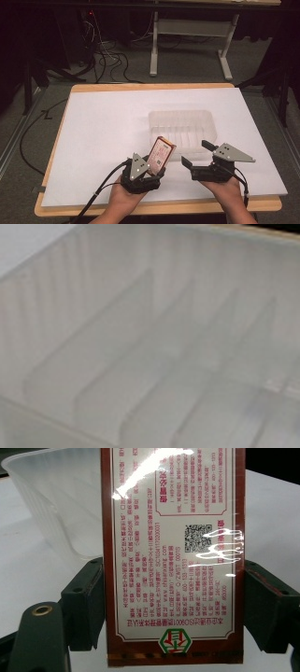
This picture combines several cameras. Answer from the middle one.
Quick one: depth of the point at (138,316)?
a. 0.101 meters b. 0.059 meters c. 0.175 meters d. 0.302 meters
d

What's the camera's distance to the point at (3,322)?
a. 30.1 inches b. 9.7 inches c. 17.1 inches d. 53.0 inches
b

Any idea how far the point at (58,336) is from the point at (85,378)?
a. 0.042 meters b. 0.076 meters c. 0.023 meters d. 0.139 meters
a

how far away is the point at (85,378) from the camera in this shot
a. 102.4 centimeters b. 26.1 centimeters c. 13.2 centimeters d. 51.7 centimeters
b

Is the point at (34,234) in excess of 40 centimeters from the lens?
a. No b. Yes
b

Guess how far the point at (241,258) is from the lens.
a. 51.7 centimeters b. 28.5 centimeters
b

